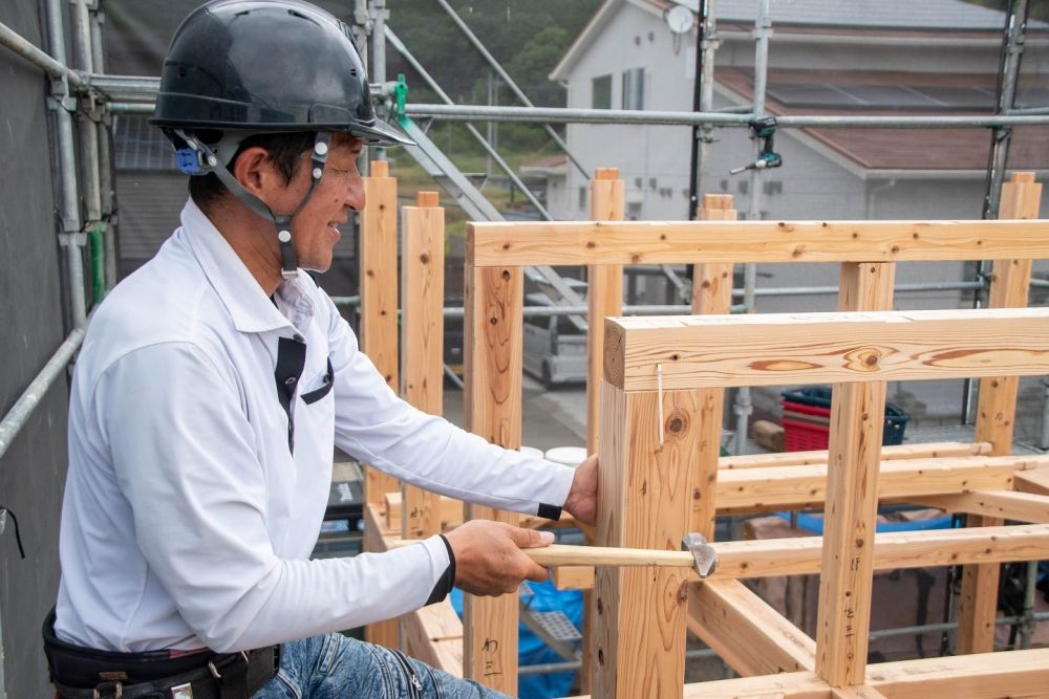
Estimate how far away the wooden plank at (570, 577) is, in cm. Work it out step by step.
Endpoints: (551, 577), (594, 577)
Physical size ≈ 16.8 cm
Apparent size = 594 − 551 = 43 px
Focal length ≈ 960 px
Depth = focal length × physical size ÷ apparent size = 960 × 16.8 ÷ 43 = 375.1 cm
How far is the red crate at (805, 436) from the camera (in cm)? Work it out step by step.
Endpoints: (783, 433), (829, 433)
Physical size ≈ 29.2 cm
Apparent size = 829 − 783 = 46 px
Depth = focal length × physical size ÷ apparent size = 960 × 29.2 ÷ 46 = 609.4 cm
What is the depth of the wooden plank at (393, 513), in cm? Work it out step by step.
Endpoints: (384, 513), (462, 521)
Physical size ≈ 33.6 cm
Apparent size = √((462 − 384)² + (521 − 513)²) = 78 px
Depth = focal length × physical size ÷ apparent size = 960 × 33.6 ÷ 78 = 413.5 cm
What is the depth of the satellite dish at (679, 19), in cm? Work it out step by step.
Endpoints: (664, 17), (695, 17)
Physical size ≈ 21.3 cm
Apparent size = 695 − 664 = 31 px
Depth = focal length × physical size ÷ apparent size = 960 × 21.3 ÷ 31 = 659.6 cm
